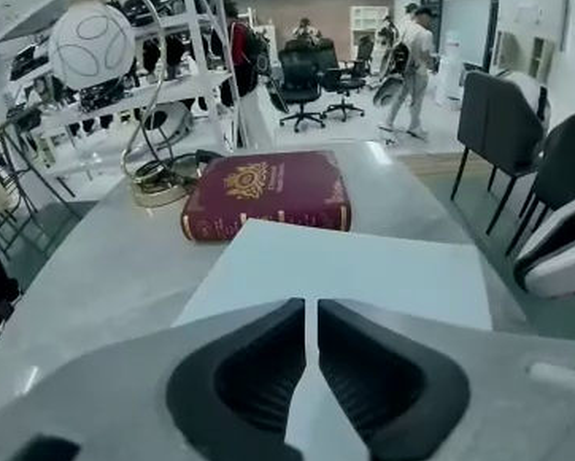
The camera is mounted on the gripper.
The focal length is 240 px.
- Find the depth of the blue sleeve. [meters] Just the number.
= not visible
